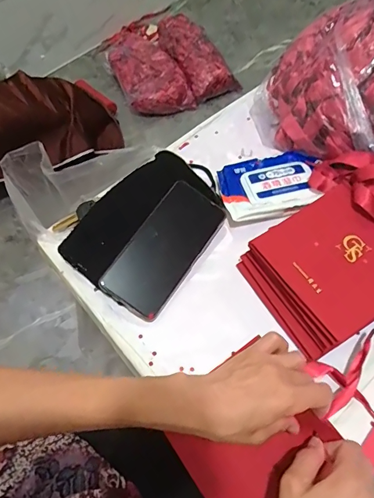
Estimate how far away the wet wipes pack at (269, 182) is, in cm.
52.5
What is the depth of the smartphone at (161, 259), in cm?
48.0
